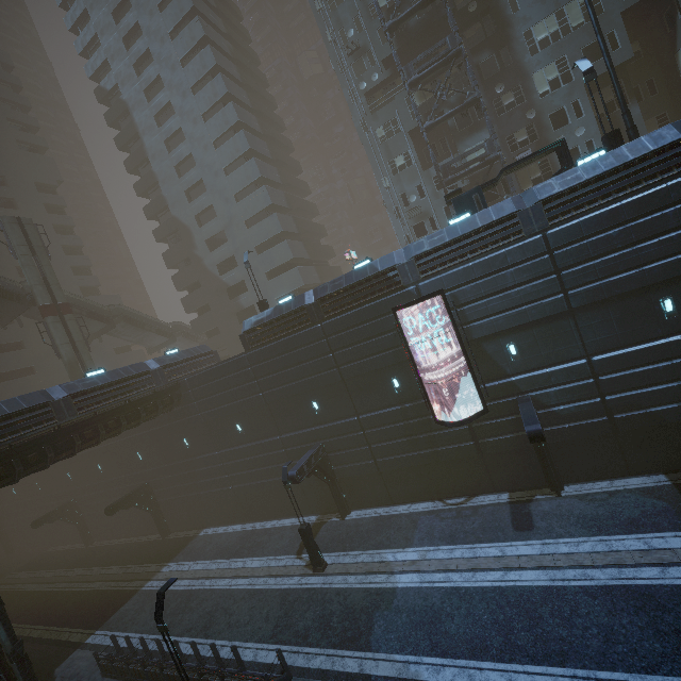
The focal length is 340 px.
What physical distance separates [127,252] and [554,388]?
88037 millimetres

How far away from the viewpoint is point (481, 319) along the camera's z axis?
665 inches

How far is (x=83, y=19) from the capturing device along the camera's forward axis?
40.4 meters

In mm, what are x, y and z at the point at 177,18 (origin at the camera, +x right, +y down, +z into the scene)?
(-16909, -33322, 35250)

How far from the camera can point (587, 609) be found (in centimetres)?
1103

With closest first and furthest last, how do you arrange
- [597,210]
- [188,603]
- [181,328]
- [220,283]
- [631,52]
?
1. [597,210]
2. [188,603]
3. [631,52]
4. [220,283]
5. [181,328]

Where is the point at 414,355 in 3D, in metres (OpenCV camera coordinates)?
(3.97, 0.83, 18.30)

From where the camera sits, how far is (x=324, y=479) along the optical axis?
20.8 meters

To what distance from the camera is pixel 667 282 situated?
13.9m

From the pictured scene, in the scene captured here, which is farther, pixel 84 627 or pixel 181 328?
pixel 181 328

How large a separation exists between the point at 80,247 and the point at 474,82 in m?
52.9

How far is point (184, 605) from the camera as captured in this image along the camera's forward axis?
62.6 feet

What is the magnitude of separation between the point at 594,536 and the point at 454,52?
30752mm

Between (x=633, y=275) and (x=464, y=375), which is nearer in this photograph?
(x=633, y=275)

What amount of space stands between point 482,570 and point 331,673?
686 cm

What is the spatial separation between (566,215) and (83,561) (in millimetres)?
44799

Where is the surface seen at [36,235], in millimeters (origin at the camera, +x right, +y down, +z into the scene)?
(-26905, -9282, 30156)

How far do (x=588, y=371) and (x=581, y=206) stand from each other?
7.29m

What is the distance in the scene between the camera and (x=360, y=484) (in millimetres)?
21453

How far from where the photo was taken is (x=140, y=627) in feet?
61.5

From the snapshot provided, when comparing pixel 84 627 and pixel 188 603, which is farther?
pixel 84 627

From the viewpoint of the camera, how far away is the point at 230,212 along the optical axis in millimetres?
37375

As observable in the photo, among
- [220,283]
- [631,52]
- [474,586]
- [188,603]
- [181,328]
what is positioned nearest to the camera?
[474,586]
